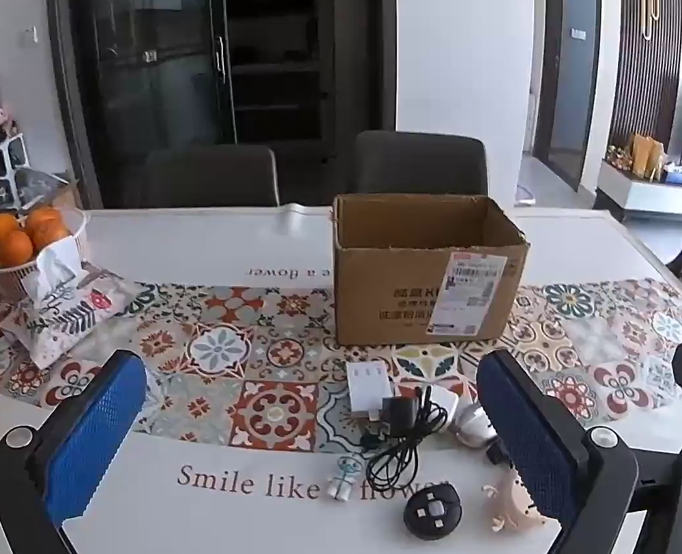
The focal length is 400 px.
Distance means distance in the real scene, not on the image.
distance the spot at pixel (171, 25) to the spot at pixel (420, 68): 112.6 cm
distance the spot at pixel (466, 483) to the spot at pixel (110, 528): 37.2 cm
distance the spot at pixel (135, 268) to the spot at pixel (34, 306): 23.8 cm
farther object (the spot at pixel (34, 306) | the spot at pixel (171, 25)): The spot at pixel (171, 25)
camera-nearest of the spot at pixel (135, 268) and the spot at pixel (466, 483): The spot at pixel (466, 483)
